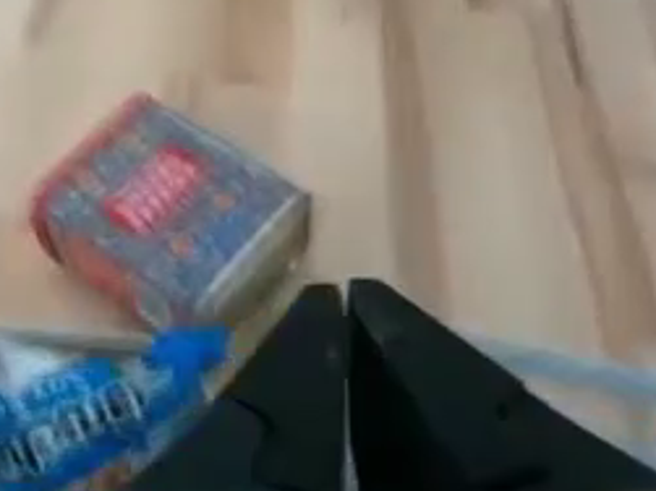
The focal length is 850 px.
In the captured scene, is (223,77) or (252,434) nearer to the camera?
(252,434)

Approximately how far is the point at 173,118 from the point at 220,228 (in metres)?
0.053

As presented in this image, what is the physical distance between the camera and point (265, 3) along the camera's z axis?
0.416 meters

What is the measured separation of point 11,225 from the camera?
0.336 m

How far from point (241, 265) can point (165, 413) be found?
0.093 metres

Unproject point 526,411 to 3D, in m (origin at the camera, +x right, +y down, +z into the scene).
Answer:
(0.016, 0.014, 0.073)

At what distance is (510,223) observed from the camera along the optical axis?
35.0 cm

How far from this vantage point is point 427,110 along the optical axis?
1.252ft

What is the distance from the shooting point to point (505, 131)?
37.7 centimetres

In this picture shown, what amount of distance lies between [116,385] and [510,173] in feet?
0.732

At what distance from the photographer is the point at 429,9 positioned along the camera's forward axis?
1.377ft

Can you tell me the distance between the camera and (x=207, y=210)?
0.292m

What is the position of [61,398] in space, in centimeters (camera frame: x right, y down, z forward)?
(-5.8, 3.3, 18.4)

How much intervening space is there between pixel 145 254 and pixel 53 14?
18.8 cm

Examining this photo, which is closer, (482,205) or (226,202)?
(226,202)

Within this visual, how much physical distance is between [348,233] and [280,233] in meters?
0.055

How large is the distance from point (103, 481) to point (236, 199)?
0.428 feet

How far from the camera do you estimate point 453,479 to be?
0.064m

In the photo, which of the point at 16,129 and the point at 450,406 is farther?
the point at 16,129

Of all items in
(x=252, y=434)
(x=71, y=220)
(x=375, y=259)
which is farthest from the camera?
(x=375, y=259)

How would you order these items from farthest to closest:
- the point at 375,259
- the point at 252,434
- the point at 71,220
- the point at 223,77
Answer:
1. the point at 223,77
2. the point at 375,259
3. the point at 71,220
4. the point at 252,434

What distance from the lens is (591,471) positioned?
0.208 ft

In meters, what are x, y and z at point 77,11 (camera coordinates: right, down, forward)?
(-0.126, -0.117, 0.408)
